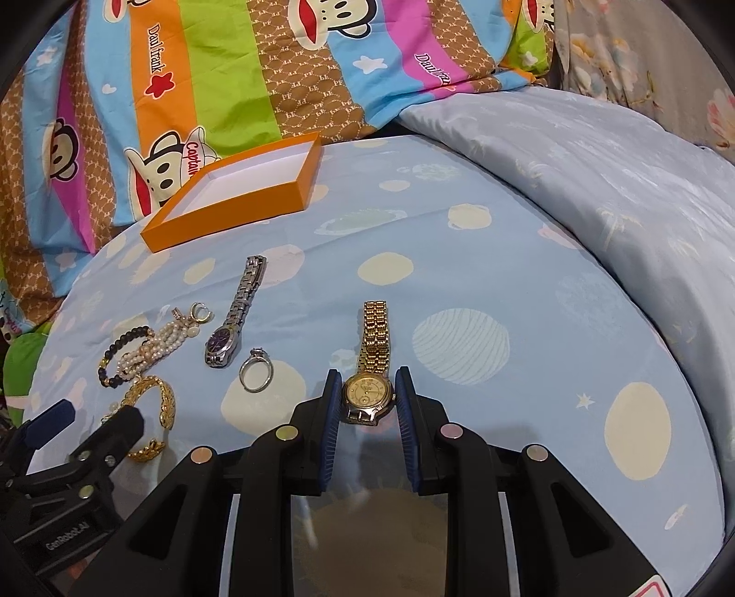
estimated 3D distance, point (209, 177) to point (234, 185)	10.3cm.
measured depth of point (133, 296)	21.9cm.
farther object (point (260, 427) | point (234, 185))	Point (234, 185).
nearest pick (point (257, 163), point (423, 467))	Point (423, 467).
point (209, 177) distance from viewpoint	38.9cm.
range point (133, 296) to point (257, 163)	27.9cm.
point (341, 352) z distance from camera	14.6cm.
